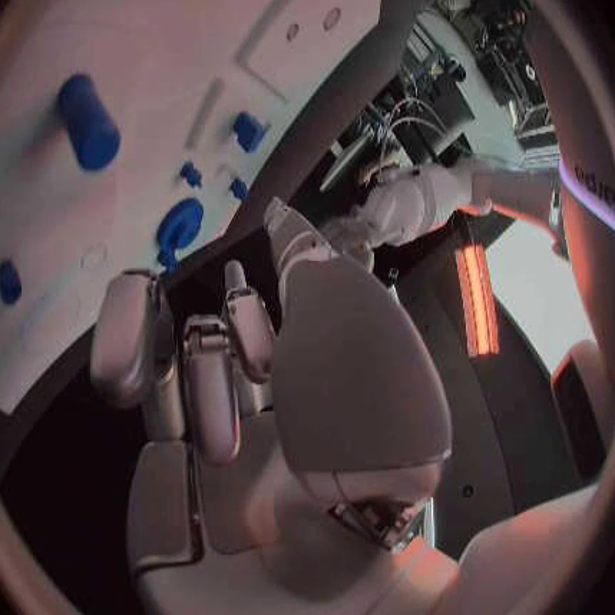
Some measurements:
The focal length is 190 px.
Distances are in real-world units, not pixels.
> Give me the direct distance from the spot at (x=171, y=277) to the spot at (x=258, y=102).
I'd say 0.271 meters.
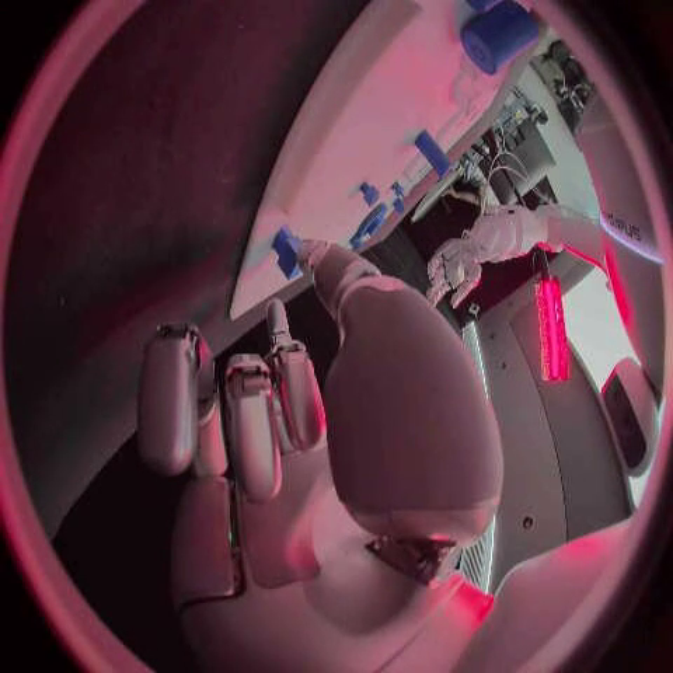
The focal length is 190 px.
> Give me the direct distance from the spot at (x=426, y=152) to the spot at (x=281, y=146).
I'd say 0.131 meters.
